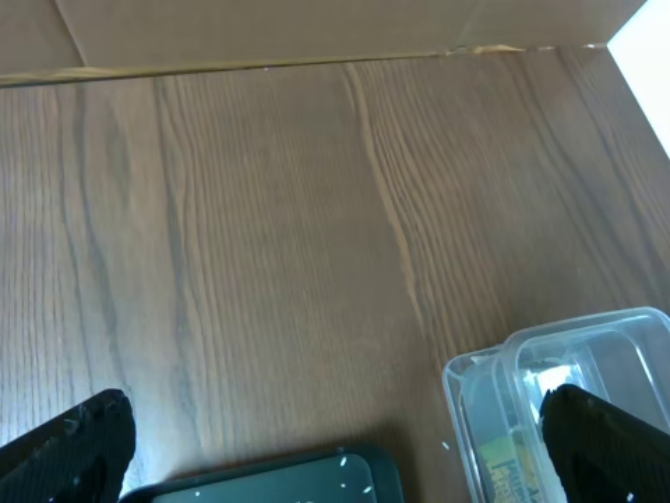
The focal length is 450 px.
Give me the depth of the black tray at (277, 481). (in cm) Approx. 32.2 centimetres
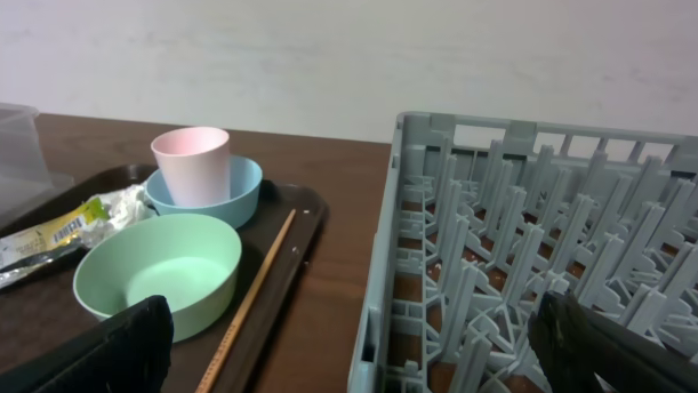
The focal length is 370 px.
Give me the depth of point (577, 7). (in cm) Approx. 47.4 centimetres
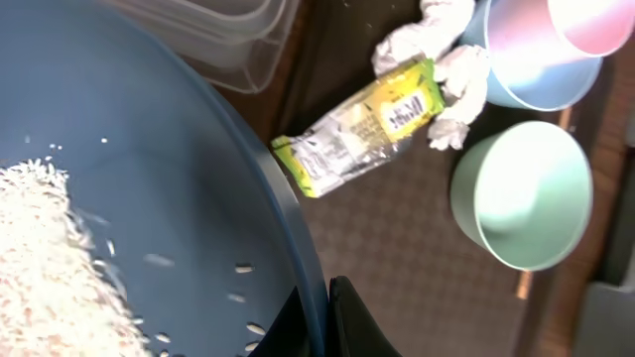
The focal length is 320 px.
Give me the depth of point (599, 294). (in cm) Approx. 33.1 centimetres
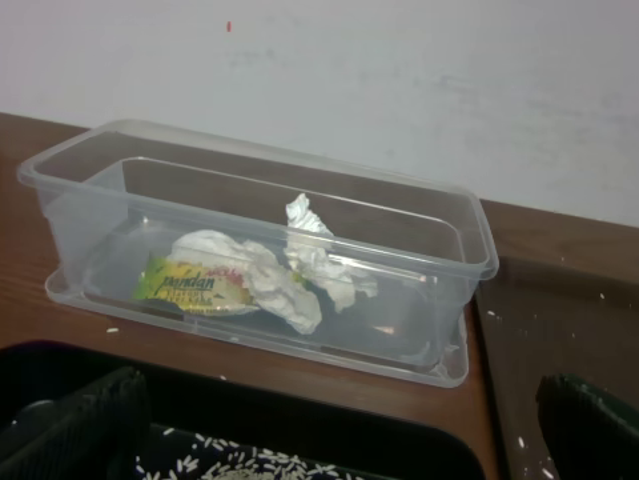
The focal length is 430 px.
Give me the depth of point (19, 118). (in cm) Approx. 64.8 centimetres
